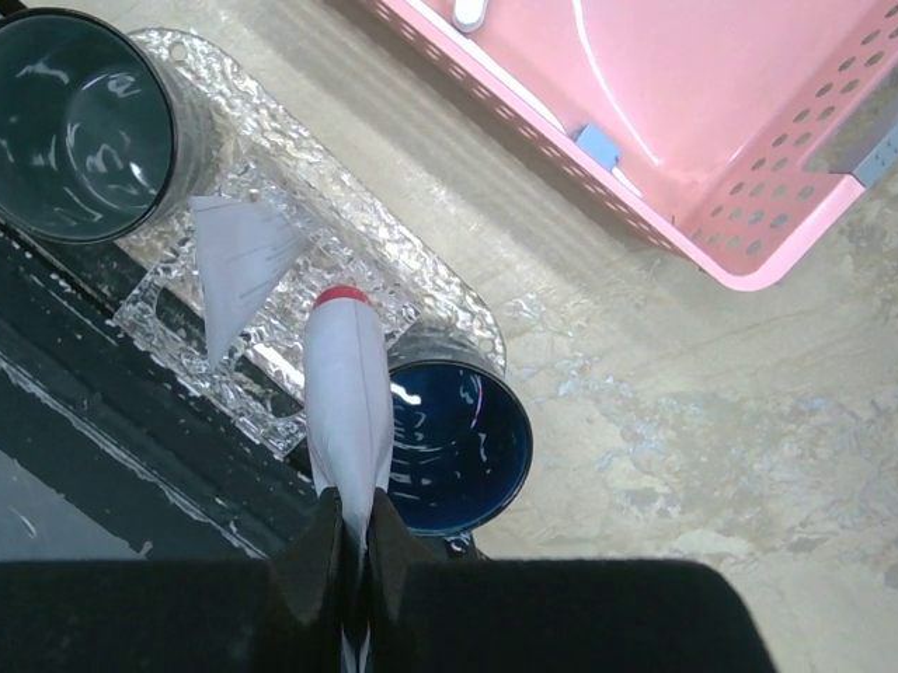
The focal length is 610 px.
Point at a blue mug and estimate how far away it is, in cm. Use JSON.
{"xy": [460, 417], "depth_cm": 35.3}
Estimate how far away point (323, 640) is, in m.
0.075
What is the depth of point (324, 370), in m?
0.174
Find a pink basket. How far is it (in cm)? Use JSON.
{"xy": [716, 84], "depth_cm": 31.6}
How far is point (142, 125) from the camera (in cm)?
31.3
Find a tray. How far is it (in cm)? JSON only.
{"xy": [278, 147], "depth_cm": 32.7}
